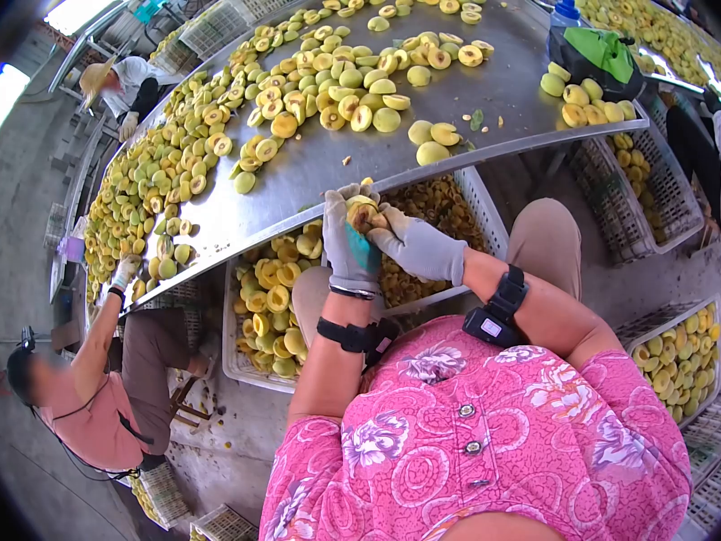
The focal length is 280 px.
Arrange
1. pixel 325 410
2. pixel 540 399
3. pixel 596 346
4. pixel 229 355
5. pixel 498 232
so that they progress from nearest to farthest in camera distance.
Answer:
1. pixel 540 399
2. pixel 596 346
3. pixel 325 410
4. pixel 498 232
5. pixel 229 355

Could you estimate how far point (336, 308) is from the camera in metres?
0.366

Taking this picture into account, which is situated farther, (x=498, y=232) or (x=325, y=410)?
(x=498, y=232)

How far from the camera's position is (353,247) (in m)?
0.354

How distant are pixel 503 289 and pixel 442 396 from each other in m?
0.142

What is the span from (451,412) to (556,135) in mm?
498

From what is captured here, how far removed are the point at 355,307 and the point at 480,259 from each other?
0.565 ft

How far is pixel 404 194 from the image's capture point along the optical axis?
0.873 m

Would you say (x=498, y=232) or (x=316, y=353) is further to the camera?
(x=498, y=232)

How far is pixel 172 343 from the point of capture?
84.2cm

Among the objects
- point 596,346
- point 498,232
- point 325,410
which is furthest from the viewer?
point 498,232

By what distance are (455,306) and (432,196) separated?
0.385 m

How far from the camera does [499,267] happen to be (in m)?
0.304

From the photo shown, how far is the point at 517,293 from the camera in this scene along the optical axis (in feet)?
0.937

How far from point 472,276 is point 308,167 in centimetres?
44.6

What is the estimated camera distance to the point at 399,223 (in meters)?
0.354

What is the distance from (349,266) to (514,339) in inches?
9.06

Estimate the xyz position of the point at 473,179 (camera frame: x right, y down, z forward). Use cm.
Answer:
(27.0, -22.2, 60.2)

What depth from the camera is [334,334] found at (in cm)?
35.8

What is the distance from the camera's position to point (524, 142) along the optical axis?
398 mm

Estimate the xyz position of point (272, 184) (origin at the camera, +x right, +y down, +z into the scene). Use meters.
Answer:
(-0.211, -0.206, 0.619)

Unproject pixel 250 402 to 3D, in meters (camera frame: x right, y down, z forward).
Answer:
(-0.471, 0.550, 1.005)

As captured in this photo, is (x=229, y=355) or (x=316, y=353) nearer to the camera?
(x=316, y=353)
